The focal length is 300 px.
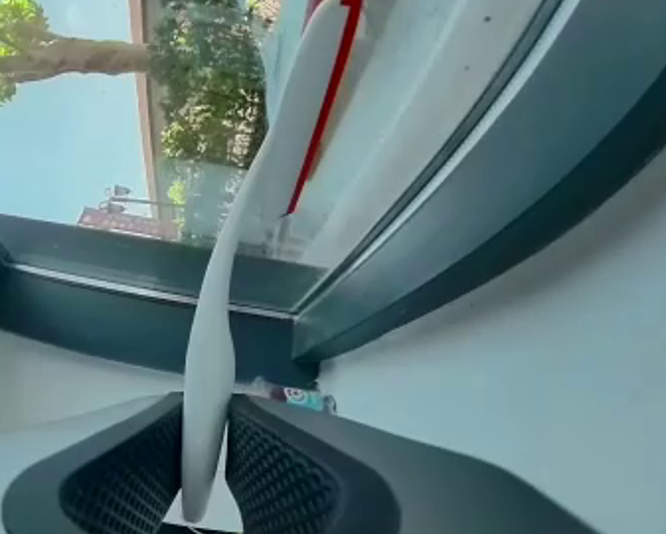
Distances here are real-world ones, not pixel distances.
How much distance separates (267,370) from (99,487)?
48.3 cm

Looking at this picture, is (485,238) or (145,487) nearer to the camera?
(145,487)

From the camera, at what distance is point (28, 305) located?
1.131ft

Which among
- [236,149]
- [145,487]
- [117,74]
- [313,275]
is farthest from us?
[313,275]

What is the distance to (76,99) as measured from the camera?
0.598 ft

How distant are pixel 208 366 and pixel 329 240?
0.969 feet

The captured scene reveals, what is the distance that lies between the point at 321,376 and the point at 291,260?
231mm

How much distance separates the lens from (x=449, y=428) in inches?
9.80

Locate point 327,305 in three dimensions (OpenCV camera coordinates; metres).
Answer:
(-0.007, 0.055, 0.437)

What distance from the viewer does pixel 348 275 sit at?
15.23 inches

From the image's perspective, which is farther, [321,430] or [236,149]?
[236,149]

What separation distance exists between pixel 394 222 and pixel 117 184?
12.29 inches

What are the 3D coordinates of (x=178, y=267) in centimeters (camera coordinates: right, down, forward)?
(-24.0, 0.3, 42.9)

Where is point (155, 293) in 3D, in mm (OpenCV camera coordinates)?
(-315, 52, 471)

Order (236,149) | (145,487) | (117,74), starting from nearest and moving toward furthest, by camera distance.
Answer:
(145,487) → (117,74) → (236,149)

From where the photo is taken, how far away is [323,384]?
1.680 ft

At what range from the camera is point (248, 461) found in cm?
8.8

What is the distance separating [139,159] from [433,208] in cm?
29.0

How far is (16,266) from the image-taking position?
1.153 feet

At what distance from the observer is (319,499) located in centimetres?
6.8

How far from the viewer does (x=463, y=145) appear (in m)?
0.225

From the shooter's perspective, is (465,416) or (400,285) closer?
(465,416)

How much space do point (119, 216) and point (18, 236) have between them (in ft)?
0.761
